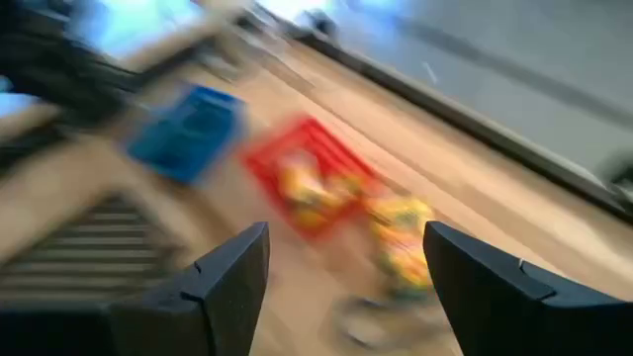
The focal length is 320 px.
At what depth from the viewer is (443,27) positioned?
0.634 m

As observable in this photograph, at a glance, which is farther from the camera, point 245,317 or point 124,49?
point 124,49

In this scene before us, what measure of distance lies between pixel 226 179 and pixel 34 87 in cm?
31.1

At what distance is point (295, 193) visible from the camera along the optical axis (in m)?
0.387

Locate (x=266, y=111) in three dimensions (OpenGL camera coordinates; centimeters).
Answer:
(-9.6, 11.2, -54.3)

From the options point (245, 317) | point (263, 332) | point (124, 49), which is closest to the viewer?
point (245, 317)

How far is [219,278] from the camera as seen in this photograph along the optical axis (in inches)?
2.59

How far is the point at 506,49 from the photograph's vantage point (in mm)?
573

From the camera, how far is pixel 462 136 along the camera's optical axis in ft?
1.525

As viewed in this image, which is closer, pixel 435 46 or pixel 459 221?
pixel 459 221

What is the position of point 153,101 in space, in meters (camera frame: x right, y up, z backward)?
(-0.310, 0.139, -0.584)

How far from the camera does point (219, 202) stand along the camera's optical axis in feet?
1.462

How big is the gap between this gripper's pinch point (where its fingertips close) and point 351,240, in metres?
0.289

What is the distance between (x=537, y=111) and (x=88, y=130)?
740mm

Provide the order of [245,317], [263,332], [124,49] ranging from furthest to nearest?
[124,49] > [263,332] > [245,317]

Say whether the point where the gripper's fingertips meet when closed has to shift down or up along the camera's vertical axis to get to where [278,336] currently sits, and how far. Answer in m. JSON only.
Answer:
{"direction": "down", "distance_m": 0.149}

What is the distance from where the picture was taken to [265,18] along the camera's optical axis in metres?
0.658

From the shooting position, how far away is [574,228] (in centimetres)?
36.9

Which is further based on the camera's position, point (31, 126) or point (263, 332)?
point (31, 126)

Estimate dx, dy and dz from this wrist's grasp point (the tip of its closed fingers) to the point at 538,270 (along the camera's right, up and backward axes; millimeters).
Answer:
(37, -2, 39)

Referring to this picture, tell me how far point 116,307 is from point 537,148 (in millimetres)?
510

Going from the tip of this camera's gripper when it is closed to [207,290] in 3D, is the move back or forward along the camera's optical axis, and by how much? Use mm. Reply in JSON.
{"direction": "back", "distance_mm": 48}

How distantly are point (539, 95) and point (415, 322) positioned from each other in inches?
16.30

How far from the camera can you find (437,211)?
402 millimetres

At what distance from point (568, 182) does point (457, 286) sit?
411 mm

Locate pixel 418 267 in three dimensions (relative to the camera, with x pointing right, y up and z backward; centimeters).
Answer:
(10.4, -9.8, -34.9)

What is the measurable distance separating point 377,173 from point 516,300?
0.382 m
